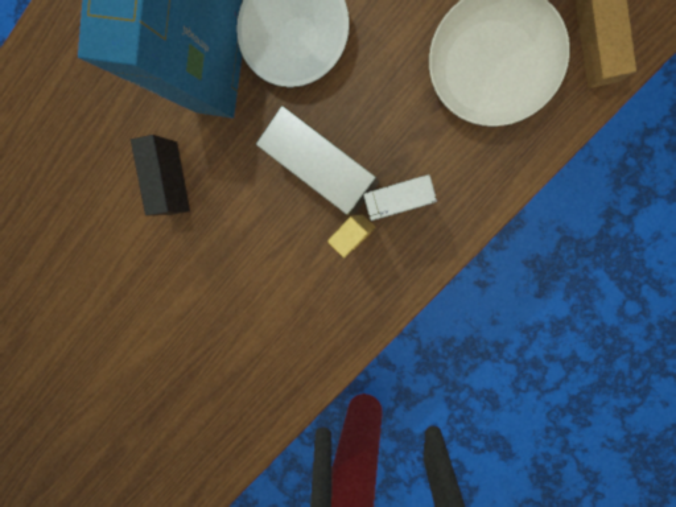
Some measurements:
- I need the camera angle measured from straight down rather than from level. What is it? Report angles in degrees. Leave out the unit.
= 10
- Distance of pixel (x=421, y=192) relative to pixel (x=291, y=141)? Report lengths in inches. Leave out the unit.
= 5
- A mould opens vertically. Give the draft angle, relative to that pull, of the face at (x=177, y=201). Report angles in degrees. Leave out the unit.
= 0
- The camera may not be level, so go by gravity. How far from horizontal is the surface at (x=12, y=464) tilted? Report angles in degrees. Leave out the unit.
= 0
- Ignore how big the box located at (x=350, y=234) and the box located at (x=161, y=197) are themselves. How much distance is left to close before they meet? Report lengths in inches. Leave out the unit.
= 7
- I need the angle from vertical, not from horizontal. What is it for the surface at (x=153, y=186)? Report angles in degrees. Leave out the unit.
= 90
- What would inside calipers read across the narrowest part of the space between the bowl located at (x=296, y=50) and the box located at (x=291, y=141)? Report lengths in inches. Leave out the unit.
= 1
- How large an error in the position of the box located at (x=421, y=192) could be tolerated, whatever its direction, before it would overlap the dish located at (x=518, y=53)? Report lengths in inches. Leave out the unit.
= 3
